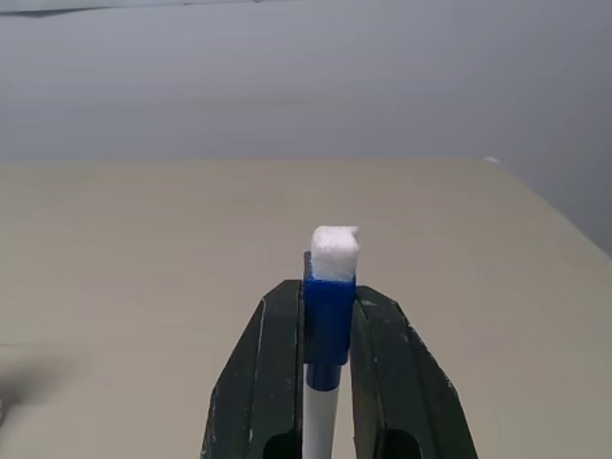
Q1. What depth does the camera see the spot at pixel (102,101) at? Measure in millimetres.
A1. 1340 millimeters.

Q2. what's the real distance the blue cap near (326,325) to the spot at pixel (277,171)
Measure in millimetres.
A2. 850 millimeters.

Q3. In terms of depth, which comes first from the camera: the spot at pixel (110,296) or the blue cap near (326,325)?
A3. The blue cap near (326,325).

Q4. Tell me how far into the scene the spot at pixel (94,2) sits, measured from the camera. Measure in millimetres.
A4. 1239 millimeters.

